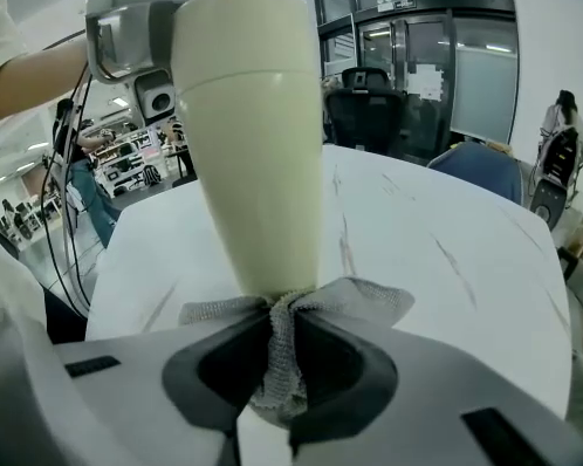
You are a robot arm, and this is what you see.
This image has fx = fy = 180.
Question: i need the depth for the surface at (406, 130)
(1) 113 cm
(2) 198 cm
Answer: (1)

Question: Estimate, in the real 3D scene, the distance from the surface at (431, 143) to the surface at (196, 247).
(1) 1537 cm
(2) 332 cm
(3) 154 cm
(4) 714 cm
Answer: (2)

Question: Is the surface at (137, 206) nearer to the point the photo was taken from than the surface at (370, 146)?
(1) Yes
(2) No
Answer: (1)

